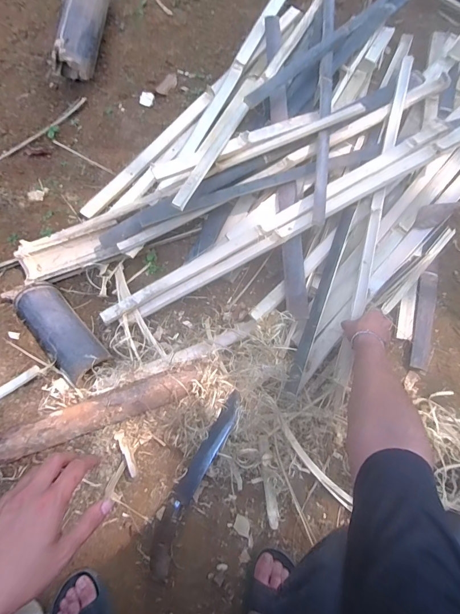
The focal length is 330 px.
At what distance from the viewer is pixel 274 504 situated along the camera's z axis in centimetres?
64.3

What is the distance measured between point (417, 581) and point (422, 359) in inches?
23.57

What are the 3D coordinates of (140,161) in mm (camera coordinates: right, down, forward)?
(-239, -391, 875)

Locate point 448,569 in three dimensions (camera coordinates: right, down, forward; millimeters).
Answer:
(157, 188, 233)

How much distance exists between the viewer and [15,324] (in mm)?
755

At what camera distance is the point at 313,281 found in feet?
2.520

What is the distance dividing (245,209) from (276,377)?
43.7cm

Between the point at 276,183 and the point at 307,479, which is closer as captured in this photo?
the point at 307,479

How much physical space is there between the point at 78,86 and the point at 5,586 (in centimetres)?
114.1

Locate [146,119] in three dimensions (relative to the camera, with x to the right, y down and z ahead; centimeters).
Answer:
(-24.4, -54.4, 94.8)

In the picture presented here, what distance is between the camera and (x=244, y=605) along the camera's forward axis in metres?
0.586

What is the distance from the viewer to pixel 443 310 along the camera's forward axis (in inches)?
30.36

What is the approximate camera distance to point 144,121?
3.103 feet

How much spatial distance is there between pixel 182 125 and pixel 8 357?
0.734 meters

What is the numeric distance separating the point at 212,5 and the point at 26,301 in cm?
111.2

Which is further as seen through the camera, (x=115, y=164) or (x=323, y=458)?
(x=115, y=164)

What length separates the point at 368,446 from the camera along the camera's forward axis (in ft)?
1.202

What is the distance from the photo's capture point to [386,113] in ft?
2.627

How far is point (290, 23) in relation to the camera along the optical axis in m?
0.984

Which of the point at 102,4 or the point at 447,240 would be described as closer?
the point at 447,240

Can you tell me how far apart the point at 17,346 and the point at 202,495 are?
0.519 metres

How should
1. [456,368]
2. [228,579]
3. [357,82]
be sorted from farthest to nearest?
[357,82], [456,368], [228,579]

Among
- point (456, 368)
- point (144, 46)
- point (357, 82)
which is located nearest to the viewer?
point (456, 368)
